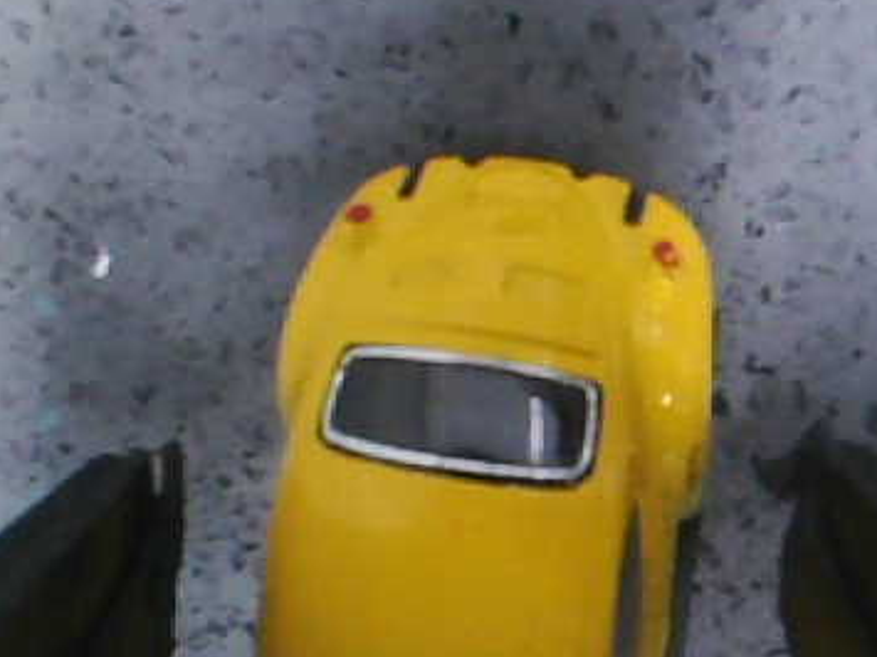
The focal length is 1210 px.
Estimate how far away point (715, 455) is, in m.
0.141
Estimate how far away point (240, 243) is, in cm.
15.1
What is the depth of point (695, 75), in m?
0.134
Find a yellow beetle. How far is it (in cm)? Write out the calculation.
Location: (495, 356)
Endpoints: (275, 517), (674, 547)
Span in pixels = √((674 - 275)² + (547 - 517)²) = 400 px
True span ≈ 4.0 cm
Depth = focal length · true span / span in pixels = 1210 · 4.0 / 400 = 12.1 cm
